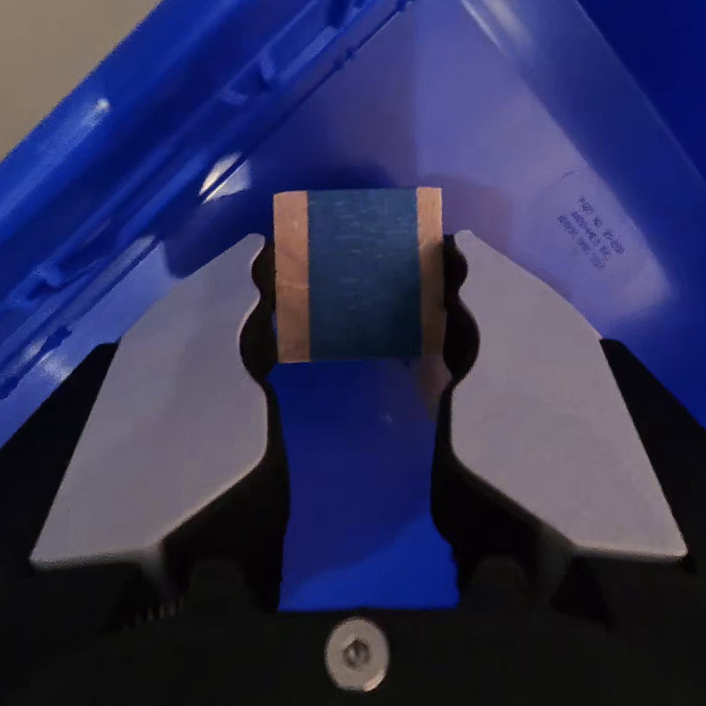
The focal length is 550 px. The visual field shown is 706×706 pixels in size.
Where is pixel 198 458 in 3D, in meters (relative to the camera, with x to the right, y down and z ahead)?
(-0.020, 0.013, 0.077)

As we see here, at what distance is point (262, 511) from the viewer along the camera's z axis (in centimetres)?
7.7

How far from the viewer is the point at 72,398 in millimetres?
86

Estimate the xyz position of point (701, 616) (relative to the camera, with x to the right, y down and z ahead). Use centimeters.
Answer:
(3.6, 2.6, 6.1)

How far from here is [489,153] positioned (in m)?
0.16

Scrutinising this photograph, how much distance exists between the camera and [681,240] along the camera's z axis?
0.572ft

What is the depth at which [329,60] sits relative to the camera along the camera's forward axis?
0.13 m

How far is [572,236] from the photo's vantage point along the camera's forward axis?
6.71 inches

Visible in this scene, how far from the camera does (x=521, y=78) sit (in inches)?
5.87

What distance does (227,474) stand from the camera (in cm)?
7.5

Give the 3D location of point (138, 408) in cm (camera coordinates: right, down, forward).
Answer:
(-3.1, 0.7, 8.4)

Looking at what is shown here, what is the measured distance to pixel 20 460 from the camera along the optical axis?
0.08 metres
